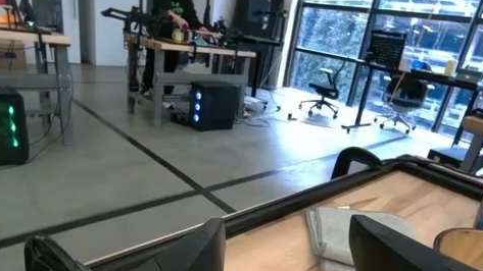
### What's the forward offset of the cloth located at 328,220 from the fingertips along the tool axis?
12.8 inches in the pointing direction.

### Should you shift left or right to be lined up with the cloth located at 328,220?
Right, no doubt.

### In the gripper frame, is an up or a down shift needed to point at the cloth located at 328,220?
Move down.

